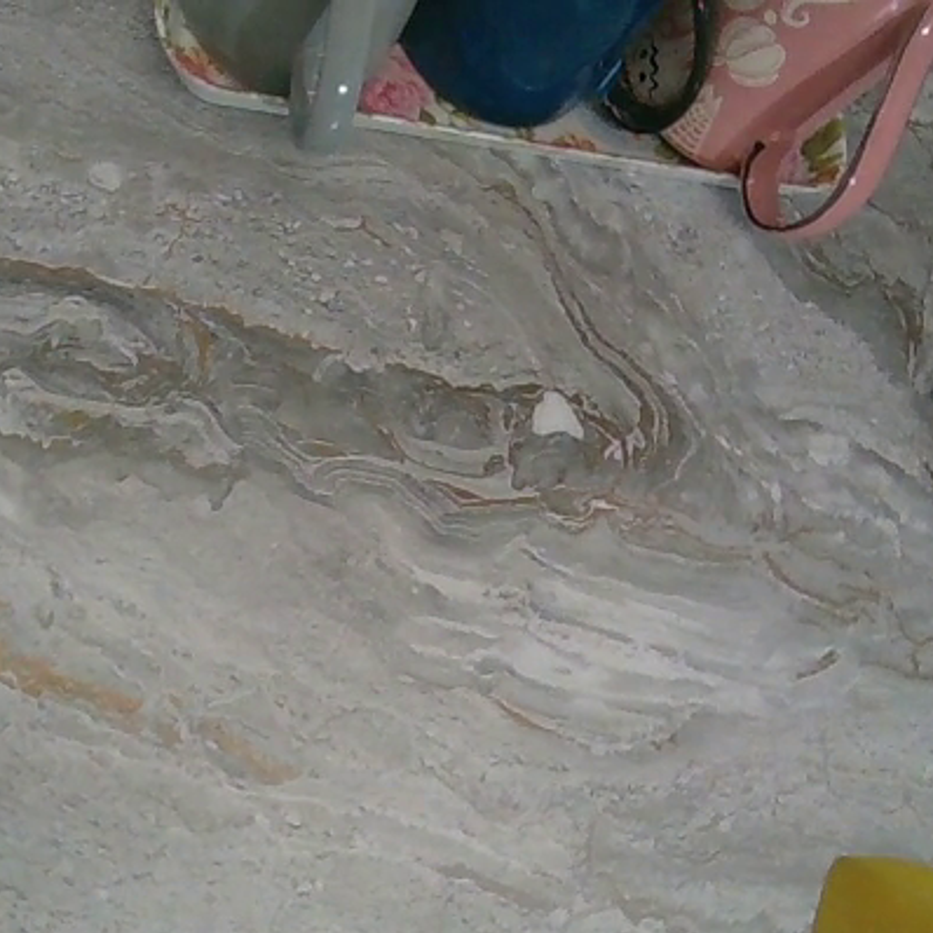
If you walked around to the far side and faced the camera, would the dark blue mug be on your left or right relative to the handle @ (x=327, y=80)?
Answer: left
If this photo were printed on thin paper and held up to a light, would the dark blue mug look to the left or right of the handle when seen from the front?
Answer: right
